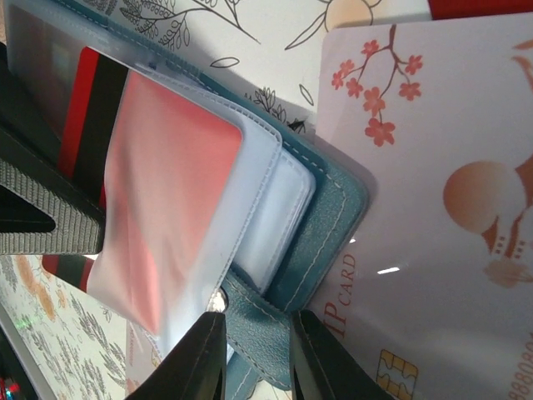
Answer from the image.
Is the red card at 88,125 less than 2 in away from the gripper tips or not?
No.
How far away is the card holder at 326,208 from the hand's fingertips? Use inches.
My estimate: 1.5 in.
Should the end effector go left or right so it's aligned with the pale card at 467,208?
Going by the photo, right.
